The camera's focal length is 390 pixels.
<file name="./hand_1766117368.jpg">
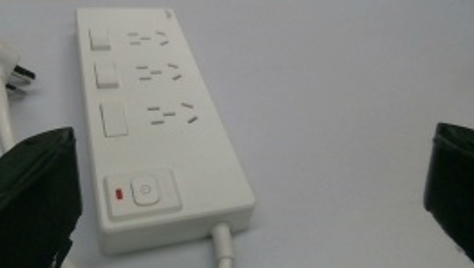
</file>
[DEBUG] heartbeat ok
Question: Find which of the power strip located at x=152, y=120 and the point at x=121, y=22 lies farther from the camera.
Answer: the point at x=121, y=22

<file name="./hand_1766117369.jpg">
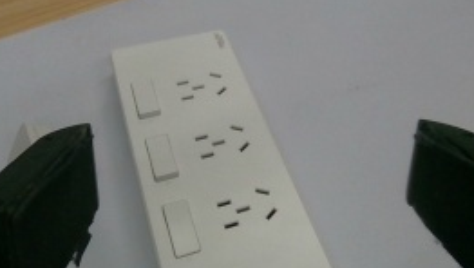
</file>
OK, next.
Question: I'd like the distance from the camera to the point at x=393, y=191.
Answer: 265 millimeters

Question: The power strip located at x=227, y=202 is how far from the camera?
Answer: 221 millimeters

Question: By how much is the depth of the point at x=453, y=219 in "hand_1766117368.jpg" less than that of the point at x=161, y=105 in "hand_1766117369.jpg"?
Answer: 163 millimeters

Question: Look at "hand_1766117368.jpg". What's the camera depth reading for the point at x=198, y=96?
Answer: 275 millimeters

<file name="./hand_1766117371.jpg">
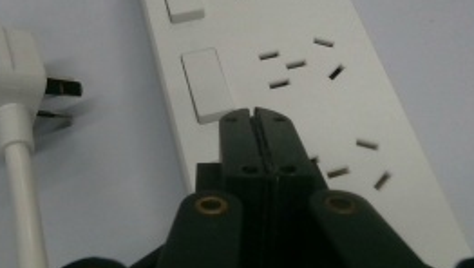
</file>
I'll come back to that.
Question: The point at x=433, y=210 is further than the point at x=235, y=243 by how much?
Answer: 77 millimeters

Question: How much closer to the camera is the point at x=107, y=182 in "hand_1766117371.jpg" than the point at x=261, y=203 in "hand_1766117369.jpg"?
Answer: 69 millimeters

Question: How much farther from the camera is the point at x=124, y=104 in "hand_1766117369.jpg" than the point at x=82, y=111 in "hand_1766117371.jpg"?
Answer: 84 millimeters

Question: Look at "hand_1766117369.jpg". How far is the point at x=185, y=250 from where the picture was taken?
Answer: 204 millimeters

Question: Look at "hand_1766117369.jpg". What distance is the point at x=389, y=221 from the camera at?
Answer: 253 millimeters

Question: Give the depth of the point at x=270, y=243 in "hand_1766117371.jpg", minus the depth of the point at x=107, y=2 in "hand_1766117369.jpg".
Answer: -275 millimeters

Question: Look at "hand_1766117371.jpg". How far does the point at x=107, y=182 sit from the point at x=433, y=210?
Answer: 120 millimeters

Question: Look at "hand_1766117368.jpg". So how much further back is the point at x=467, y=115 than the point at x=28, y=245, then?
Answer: 311 millimeters

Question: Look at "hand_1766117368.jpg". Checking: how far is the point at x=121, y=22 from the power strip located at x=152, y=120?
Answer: 116 millimeters

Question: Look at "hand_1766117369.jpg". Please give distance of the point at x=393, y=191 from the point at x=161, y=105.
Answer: 161 millimeters

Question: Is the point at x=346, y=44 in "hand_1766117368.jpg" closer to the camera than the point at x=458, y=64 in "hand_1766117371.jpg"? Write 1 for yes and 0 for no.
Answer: 0

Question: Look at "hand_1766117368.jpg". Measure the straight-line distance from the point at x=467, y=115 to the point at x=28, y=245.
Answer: 403 millimeters

